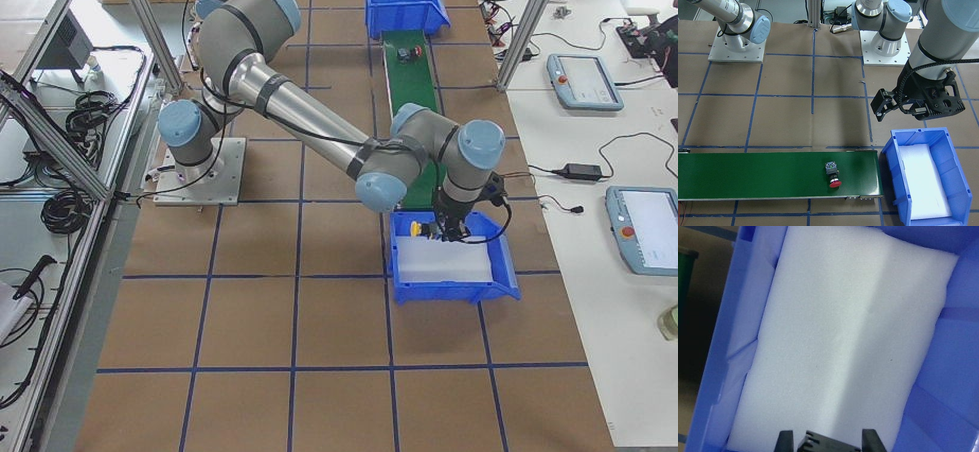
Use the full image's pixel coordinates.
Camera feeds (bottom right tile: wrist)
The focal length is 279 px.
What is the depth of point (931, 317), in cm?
28.6
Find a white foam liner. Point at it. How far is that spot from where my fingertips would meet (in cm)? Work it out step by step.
Where the fingertips would meet: pixel (826, 445), depth ≈ 16.0 cm
White foam liner: pixel (853, 338), depth ≈ 29.0 cm
Forward = object depth - fingertip depth = 29.0 - 16.0 = 13.0 cm
Right of the fingertips ≈ 3.7 cm
Down from the fingertips ≈ -6.4 cm
Straight-line distance = sqrt(forward^2 + right^2 + down^2) = sqrt(13.0^2 + 3.7^2 + (-6.4)^2) = 15.0 cm
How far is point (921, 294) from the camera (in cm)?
28.4
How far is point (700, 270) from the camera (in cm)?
30.5
